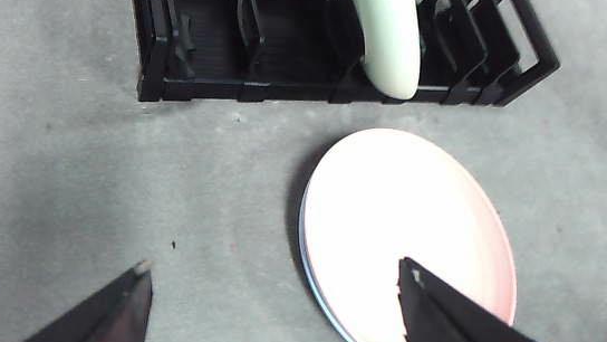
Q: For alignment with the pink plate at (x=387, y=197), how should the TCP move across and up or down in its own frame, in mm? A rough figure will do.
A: 98 to the right / 123 down
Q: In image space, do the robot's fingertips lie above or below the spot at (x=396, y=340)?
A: above
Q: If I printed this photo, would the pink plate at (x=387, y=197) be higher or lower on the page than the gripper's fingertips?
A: higher
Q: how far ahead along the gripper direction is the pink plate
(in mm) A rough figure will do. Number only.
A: 303
